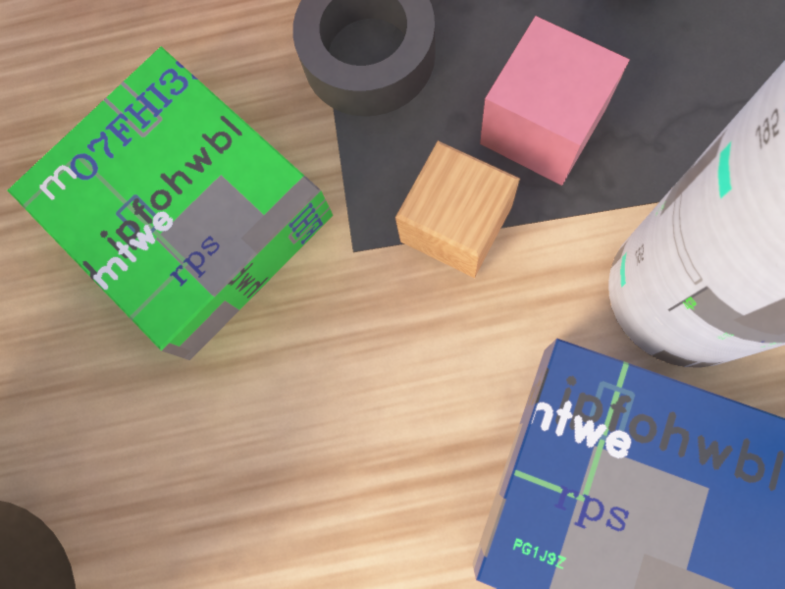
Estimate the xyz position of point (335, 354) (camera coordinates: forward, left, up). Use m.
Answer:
(0.240, 0.020, -0.021)

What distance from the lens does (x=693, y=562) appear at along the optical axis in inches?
7.50

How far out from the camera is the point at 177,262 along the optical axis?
22.3cm

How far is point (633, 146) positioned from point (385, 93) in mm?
92

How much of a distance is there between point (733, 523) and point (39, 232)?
0.841 ft

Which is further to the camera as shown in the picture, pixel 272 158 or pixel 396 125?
pixel 396 125

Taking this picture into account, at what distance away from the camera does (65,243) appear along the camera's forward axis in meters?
0.228

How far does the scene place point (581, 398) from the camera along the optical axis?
202 millimetres

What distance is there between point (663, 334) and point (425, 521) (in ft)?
0.320

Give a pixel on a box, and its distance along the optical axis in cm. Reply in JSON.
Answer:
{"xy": [172, 204], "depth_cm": 22.8}

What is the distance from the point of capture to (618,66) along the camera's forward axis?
218 millimetres

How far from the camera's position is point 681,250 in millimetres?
164

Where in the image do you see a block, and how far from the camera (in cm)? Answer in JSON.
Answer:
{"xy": [549, 99], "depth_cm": 21.7}

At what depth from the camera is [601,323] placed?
0.236 meters

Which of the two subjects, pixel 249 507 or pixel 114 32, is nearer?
pixel 249 507

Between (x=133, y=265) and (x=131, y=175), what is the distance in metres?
0.032

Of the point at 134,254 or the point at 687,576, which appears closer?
the point at 687,576

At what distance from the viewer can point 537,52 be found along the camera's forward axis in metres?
0.221

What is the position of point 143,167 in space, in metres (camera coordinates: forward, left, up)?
(0.232, 0.085, 0.043)
